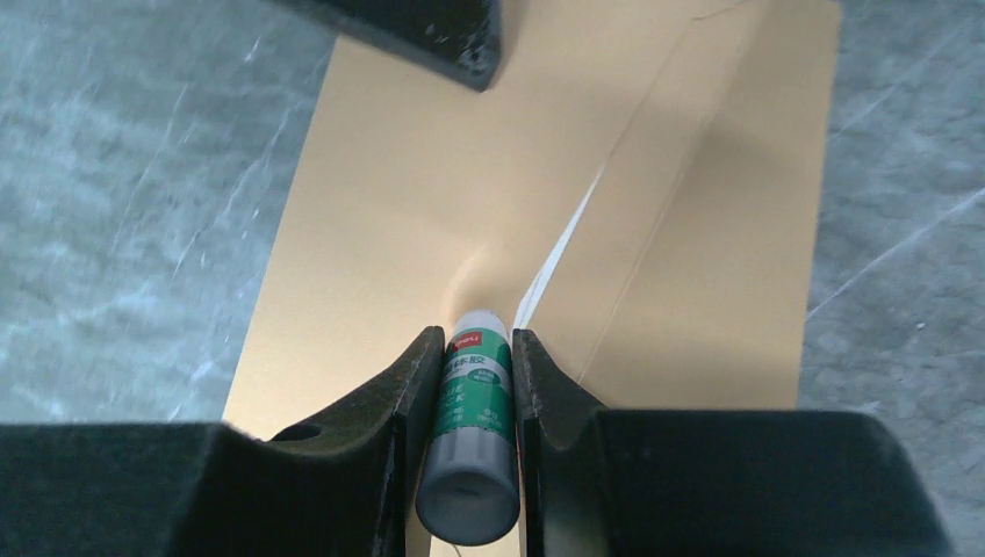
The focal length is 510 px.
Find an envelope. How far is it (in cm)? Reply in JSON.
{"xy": [641, 128], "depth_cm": 14.8}
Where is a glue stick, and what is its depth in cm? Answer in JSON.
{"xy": [466, 492], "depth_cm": 9.3}
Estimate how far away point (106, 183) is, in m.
0.17
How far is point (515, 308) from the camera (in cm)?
16.3
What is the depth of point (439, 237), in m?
0.16
